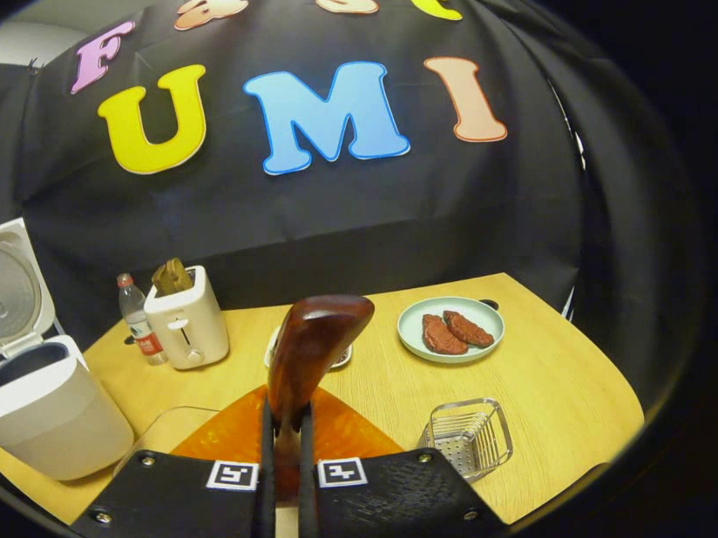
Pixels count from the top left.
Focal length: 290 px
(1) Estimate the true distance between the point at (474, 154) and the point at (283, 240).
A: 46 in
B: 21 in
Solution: B
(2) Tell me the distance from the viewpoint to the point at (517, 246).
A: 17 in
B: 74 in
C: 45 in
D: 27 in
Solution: D
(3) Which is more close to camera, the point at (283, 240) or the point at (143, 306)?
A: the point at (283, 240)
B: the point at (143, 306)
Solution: B
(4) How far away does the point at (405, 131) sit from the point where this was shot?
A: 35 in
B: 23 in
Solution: B
